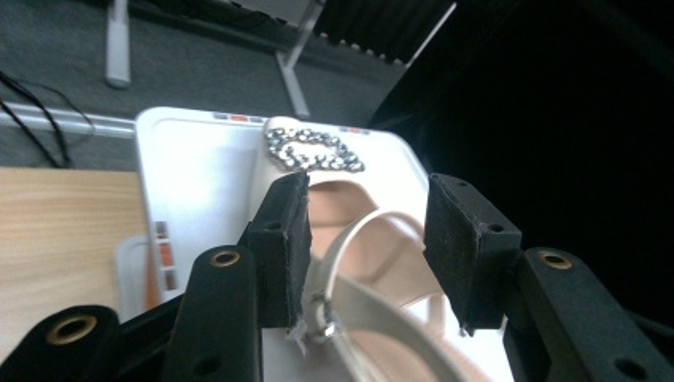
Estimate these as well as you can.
range to the point at (466, 287): 7.8 cm
camera depth of the point at (352, 74): 215.1 cm
the point at (557, 207) depth (from camera): 66.5 cm
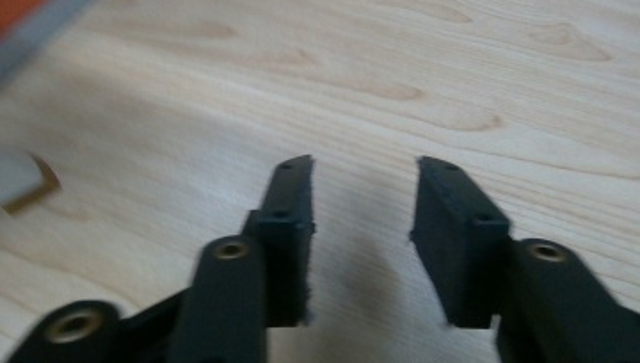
range to the point at (349, 125): 14.7 cm
camera depth of the point at (169, 134): 13.8 cm
the point at (127, 127) depth (from camera): 13.8 cm
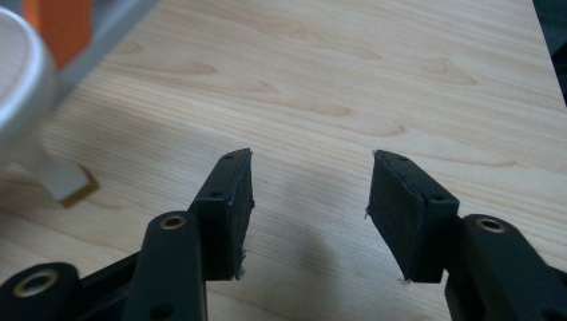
range to the point at (126, 157): 13.9 cm
camera depth of the point at (431, 145): 16.4 cm
the point at (555, 206) depth (from camera): 15.2 cm
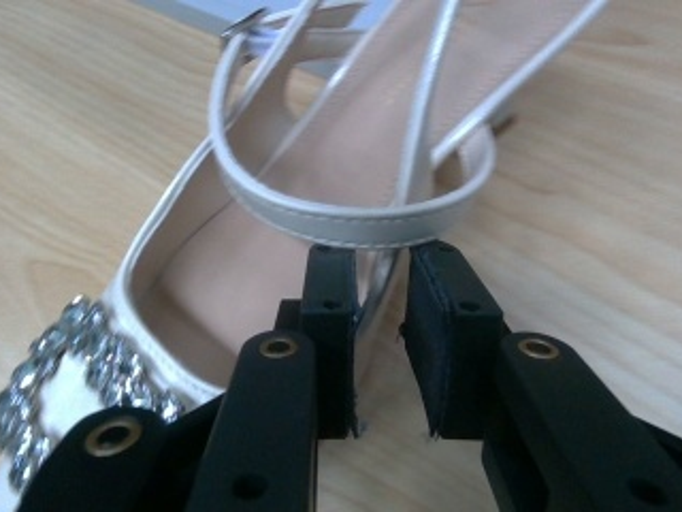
range to the point at (482, 329): 7.6 cm
camera depth of the point at (625, 88): 18.9 cm
the point at (608, 265) depth (from camera): 15.4 cm
